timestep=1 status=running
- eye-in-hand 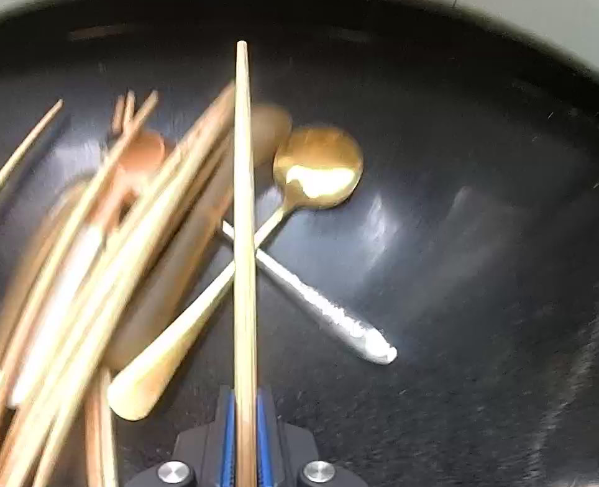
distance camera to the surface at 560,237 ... 170 mm
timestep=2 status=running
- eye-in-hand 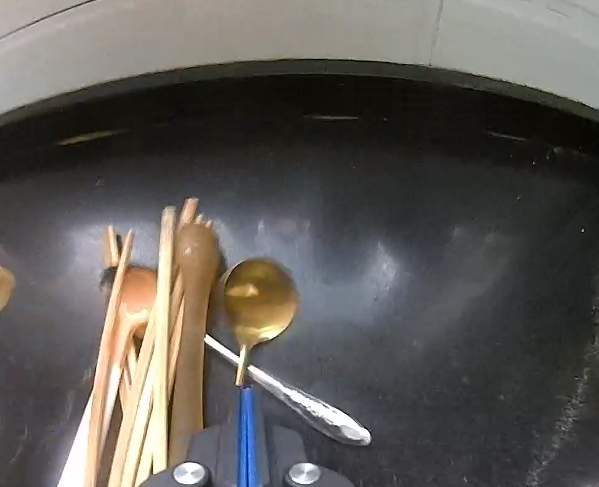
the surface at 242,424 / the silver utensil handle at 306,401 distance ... 87 mm
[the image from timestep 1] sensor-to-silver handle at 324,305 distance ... 141 mm
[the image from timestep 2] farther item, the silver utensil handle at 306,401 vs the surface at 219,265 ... the surface at 219,265
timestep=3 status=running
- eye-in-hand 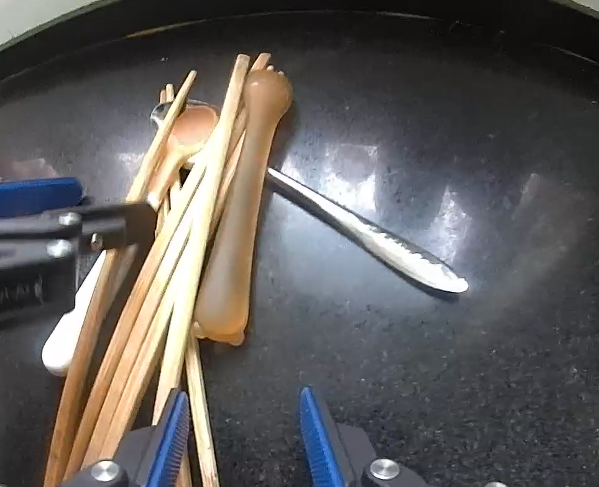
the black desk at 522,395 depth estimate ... 115 mm
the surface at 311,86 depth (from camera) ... 201 mm
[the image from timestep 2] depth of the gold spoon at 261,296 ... 199 mm
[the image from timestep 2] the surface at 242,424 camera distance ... 94 mm
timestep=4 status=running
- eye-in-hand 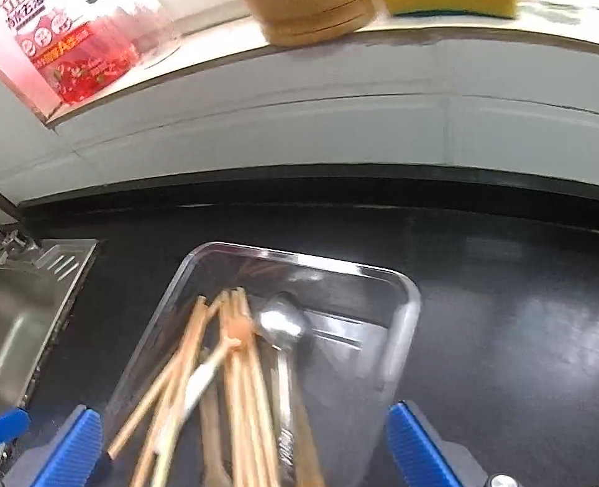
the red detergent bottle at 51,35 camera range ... 295 mm
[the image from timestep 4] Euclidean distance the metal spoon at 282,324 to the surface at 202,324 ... 78 mm
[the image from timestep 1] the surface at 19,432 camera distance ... 100 mm
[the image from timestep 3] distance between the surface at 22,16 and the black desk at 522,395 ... 473 mm
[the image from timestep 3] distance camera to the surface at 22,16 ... 256 mm
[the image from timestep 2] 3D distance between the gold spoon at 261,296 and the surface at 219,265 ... 32 mm
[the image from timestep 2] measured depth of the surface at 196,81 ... 244 mm
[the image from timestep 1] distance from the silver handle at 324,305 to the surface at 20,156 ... 172 mm
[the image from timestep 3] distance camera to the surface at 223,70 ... 221 mm
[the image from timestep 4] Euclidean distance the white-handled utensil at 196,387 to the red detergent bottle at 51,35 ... 384 mm
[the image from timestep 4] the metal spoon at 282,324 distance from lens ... 293 mm
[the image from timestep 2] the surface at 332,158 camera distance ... 250 mm
